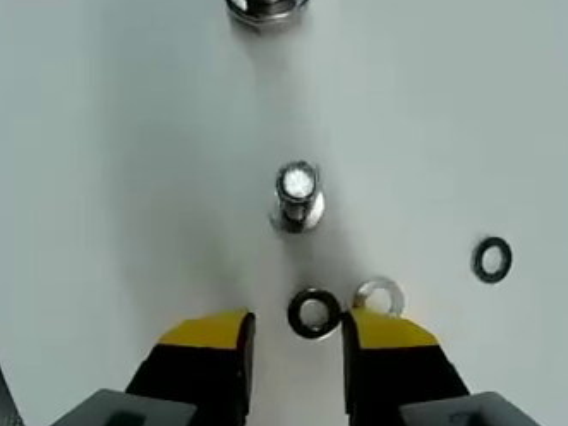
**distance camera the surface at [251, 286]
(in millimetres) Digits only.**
140

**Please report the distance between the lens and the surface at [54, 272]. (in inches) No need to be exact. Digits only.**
6

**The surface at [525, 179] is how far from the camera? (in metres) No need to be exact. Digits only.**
0.14

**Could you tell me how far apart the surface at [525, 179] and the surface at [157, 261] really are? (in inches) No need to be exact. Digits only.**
7

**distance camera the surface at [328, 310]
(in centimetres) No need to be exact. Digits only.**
14

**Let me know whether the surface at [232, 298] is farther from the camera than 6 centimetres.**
Yes.

